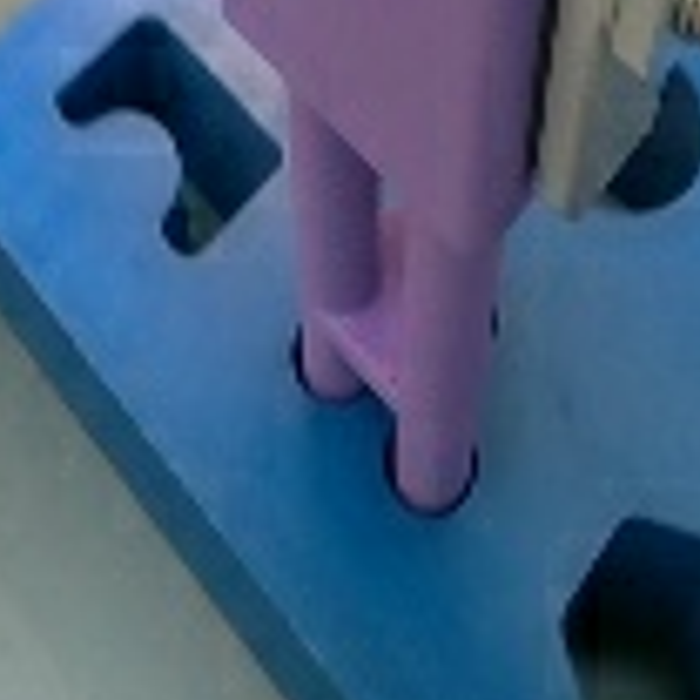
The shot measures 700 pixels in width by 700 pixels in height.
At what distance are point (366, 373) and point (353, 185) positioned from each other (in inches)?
1.35

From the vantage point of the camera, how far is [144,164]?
0.23 metres

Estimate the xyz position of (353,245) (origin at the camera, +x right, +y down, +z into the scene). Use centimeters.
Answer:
(0.1, -1.4, 17.8)

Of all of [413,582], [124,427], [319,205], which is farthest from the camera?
[124,427]

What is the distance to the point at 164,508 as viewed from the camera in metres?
0.23

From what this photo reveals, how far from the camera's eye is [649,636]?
0.24 m

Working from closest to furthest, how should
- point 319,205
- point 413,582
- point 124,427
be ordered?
point 319,205, point 413,582, point 124,427

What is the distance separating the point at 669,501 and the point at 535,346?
0.04 m

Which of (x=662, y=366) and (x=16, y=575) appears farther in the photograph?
(x=16, y=575)

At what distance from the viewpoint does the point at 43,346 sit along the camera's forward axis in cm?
24.9

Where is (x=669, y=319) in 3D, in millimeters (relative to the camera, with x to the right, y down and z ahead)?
(68, -5, 222)

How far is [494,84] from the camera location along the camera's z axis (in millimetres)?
114

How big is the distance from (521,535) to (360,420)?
3.6cm

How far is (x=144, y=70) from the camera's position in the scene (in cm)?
26.4

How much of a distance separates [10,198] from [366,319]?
9.0 centimetres

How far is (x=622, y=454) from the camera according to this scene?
211 mm

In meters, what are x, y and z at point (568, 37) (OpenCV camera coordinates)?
(0.024, -0.025, 0.111)

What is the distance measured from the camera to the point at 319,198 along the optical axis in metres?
0.17

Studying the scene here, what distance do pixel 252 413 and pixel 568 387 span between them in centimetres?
6.4

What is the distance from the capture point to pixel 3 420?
0.27m

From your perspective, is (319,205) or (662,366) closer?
(319,205)

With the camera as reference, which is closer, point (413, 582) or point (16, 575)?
point (413, 582)
